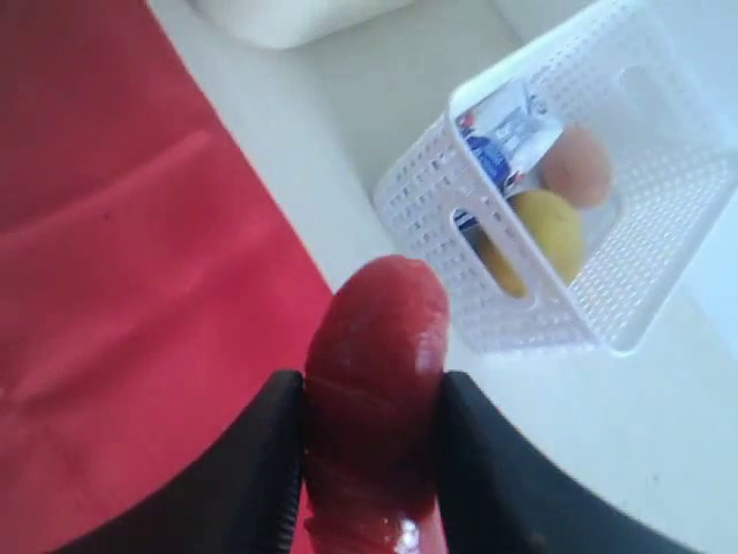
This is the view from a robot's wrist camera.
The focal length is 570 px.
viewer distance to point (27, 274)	0.231 m
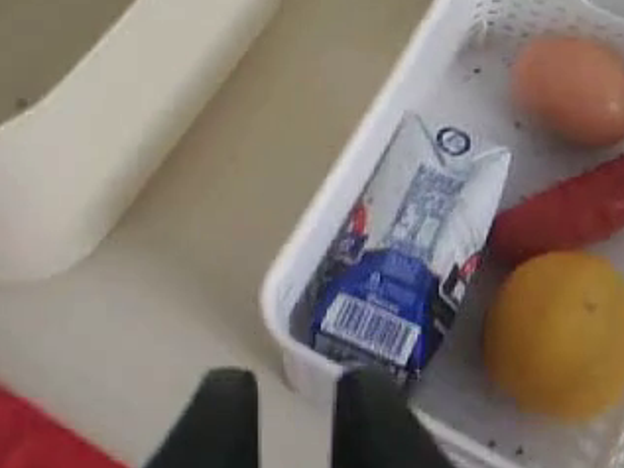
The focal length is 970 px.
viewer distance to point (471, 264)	0.368 m
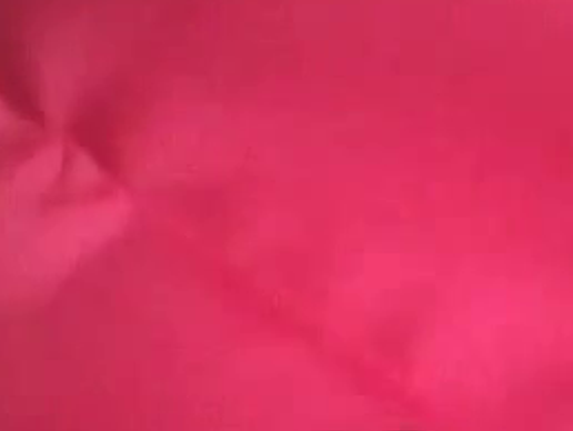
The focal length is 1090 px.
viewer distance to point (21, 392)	0.222 m
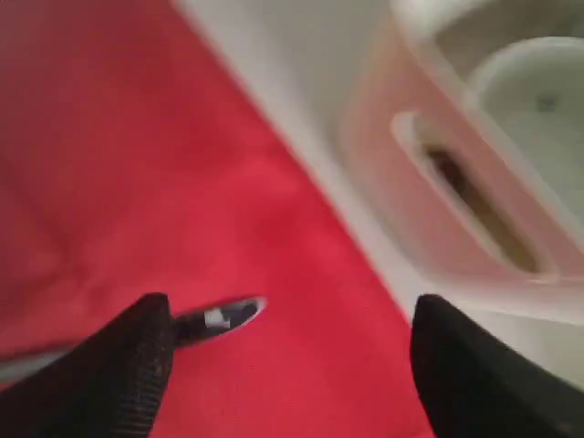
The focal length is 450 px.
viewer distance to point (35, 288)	0.237 m
